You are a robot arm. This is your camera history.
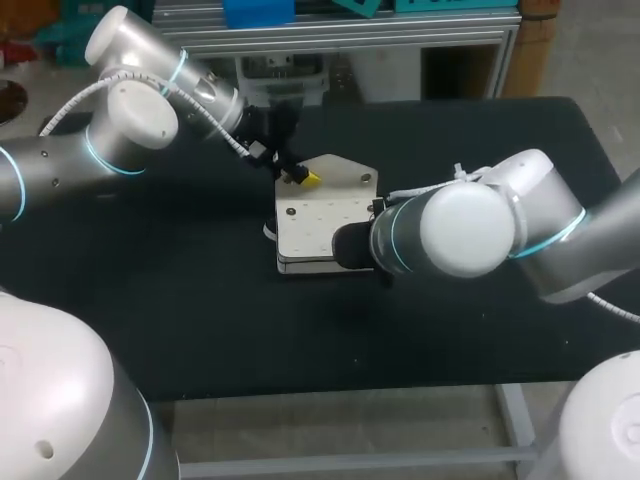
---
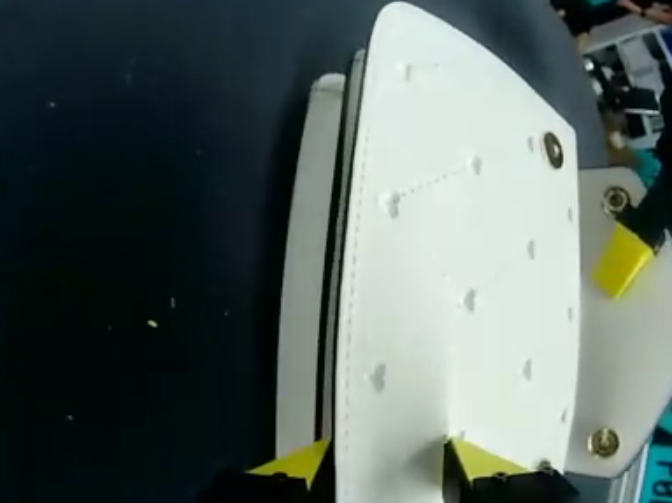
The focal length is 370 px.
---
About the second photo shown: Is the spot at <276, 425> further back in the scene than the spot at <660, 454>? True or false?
False.

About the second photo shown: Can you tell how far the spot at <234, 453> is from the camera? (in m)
0.123 metres.

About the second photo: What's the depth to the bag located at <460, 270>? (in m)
0.113 metres.

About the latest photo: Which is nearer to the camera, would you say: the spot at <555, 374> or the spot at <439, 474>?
The spot at <439, 474>.

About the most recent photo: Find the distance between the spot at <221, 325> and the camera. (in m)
0.132 metres.

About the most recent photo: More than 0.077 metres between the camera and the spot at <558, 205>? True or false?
True.

